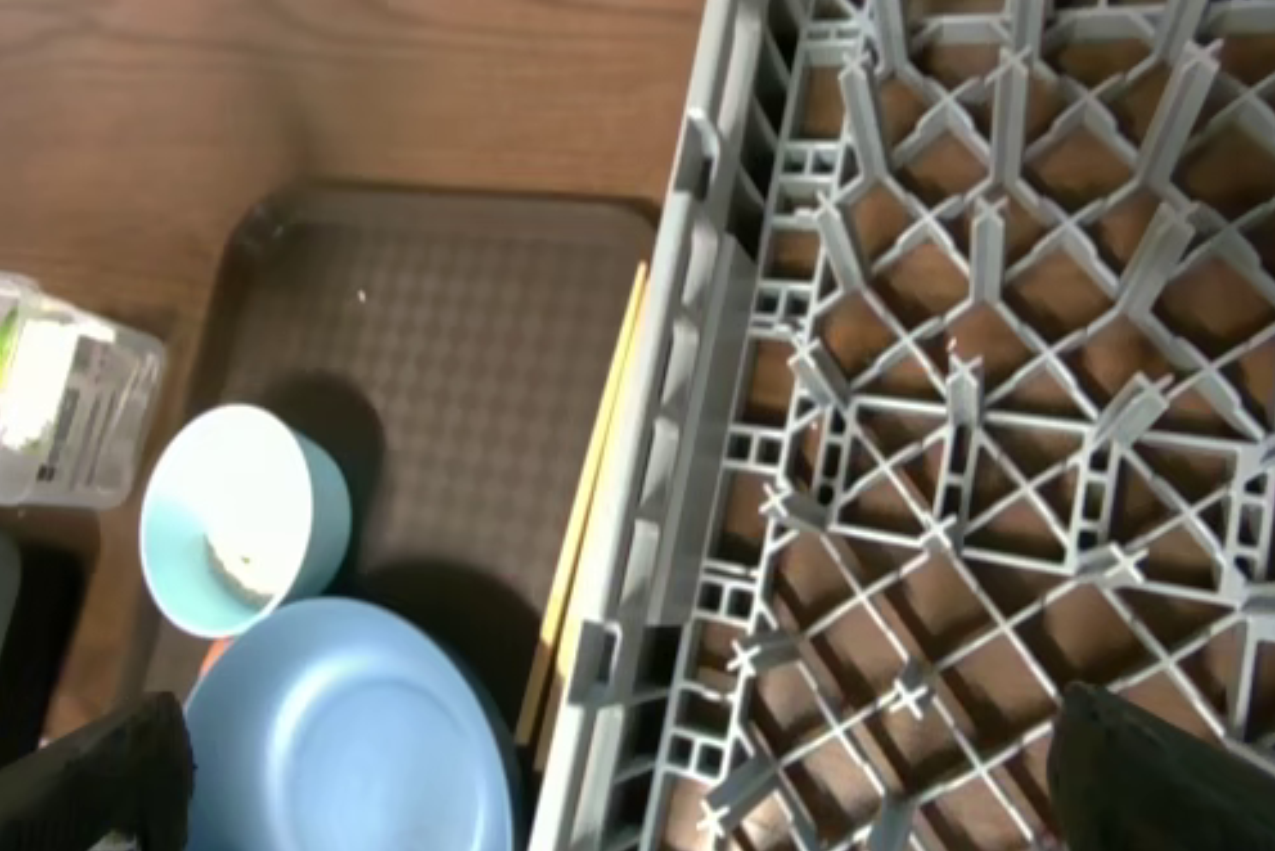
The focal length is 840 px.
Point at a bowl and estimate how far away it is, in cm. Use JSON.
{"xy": [242, 525], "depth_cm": 46.5}
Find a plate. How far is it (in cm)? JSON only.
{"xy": [345, 739], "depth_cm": 43.0}
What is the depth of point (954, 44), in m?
0.367
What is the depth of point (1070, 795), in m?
0.085
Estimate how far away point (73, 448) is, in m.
0.483
